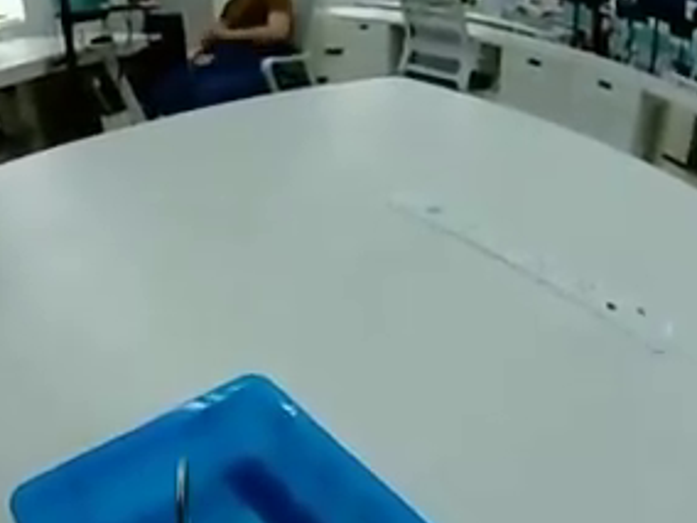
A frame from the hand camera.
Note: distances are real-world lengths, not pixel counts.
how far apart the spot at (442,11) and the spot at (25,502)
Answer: That's roughly 2.80 meters.
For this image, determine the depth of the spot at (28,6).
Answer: Roughly 3.16 meters from the viewpoint.
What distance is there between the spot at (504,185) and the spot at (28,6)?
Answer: Roughly 4.11 meters.
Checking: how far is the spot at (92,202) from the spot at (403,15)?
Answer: About 2.61 meters, straight-line.
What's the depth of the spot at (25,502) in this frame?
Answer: It's roughly 0.15 meters from the lens.
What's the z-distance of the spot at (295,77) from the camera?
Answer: The spot at (295,77) sits about 2.11 meters away.
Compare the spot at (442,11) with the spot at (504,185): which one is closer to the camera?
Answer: The spot at (504,185) is nearer the lens.
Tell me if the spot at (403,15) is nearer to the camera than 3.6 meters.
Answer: Yes.
